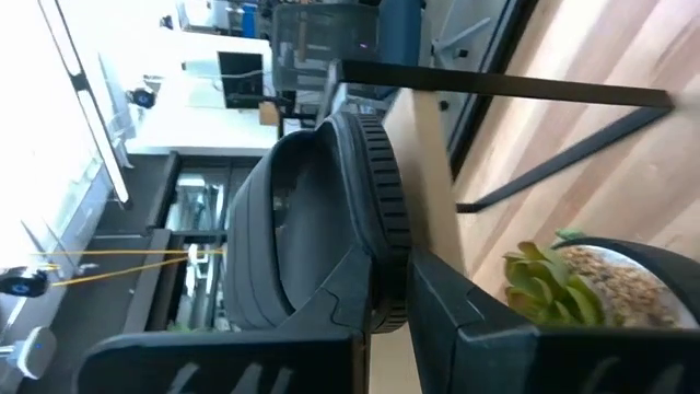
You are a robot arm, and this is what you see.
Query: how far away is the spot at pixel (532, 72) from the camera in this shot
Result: 29.3 cm
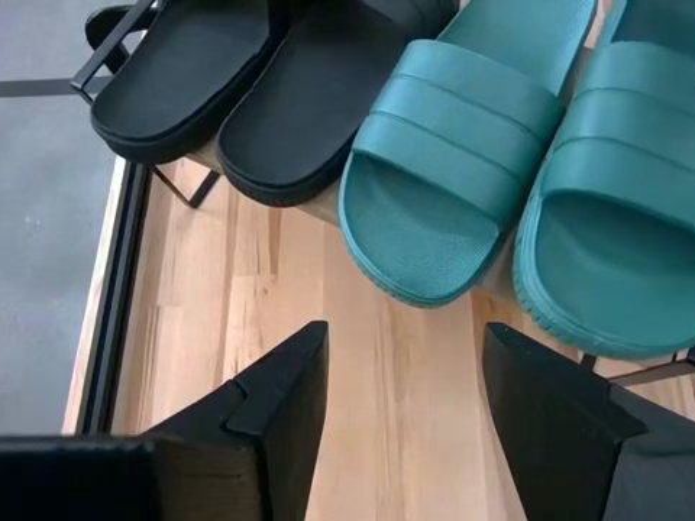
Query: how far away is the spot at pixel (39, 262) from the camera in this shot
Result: 149.4 cm
